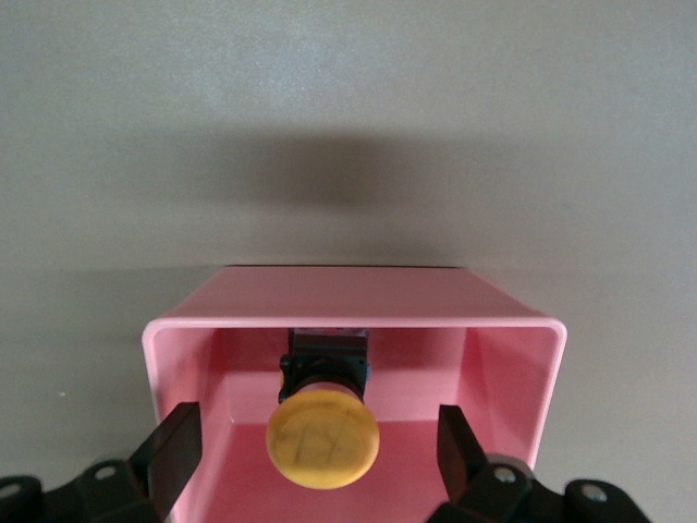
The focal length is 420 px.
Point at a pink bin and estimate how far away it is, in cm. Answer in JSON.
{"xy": [453, 342], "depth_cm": 22.2}
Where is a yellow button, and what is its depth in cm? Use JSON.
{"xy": [322, 435], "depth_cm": 13.8}
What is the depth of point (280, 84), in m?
0.177
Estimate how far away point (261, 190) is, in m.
0.191
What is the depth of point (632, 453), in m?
0.262
